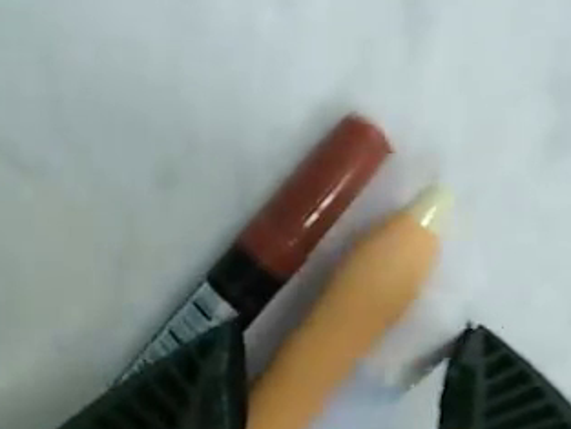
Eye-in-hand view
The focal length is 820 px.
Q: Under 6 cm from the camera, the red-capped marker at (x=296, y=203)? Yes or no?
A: No
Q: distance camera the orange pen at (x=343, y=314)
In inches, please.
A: Roughly 5.1 in from the viewpoint.
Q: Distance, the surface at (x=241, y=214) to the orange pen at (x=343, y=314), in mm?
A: roughly 23 mm
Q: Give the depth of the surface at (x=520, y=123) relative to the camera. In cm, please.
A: Estimated at 12.6 cm.
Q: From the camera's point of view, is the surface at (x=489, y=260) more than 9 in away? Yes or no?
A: No
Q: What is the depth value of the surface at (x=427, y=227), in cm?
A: I'd say 12.9 cm.
